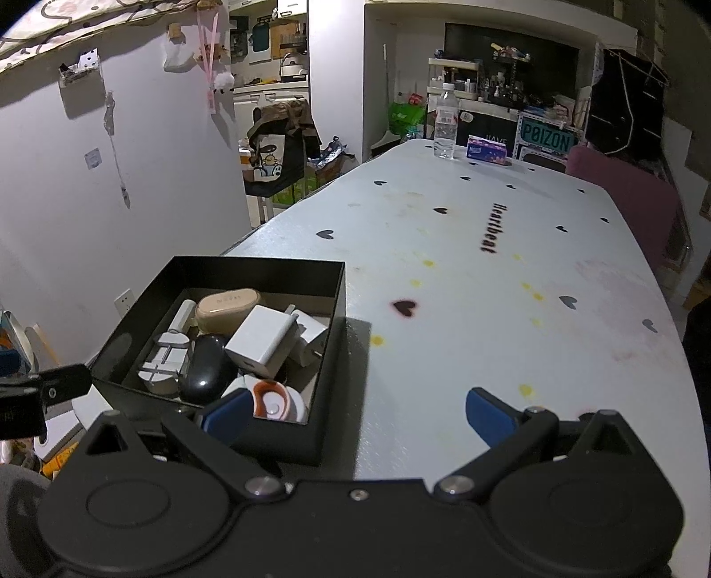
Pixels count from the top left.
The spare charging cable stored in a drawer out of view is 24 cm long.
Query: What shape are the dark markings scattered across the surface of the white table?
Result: Heart shapes
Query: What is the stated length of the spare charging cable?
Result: 24 cm
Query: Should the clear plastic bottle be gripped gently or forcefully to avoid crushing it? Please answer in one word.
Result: Gently
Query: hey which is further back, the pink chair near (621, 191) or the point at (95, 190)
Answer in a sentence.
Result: Out of the pink chair near (621, 191) and the point at (95, 190), the one further from the camera is the pink chair near (621, 191).
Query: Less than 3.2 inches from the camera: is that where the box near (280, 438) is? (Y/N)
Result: N.
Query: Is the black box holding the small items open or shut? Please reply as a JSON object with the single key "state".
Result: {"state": "open"}
